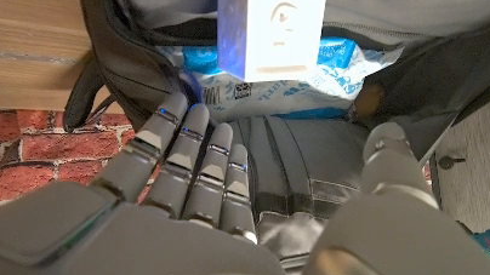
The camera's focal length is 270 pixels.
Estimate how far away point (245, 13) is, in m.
0.161
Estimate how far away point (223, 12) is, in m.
0.184
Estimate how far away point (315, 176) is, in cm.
27.4
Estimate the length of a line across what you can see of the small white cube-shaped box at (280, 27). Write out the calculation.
Real size ≈ 6.9 cm
Edges: (218, 27), (320, 27)
Apparent size = 320 − 218 = 102 px
